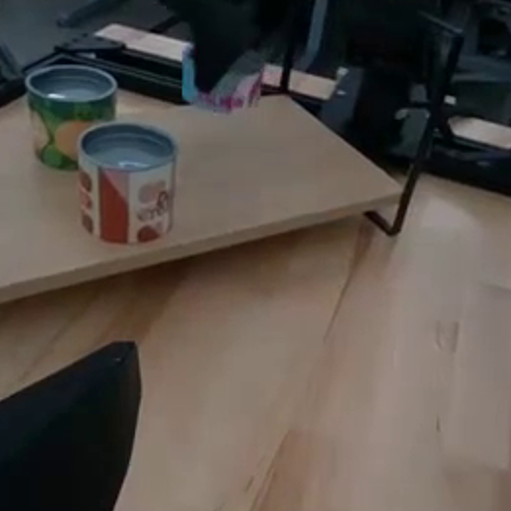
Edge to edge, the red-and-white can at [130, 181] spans 5.9 cm.
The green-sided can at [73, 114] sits 45.1 cm from the camera.
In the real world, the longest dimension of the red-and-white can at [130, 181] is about 8.3 cm.
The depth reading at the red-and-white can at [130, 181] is 39.1 cm.
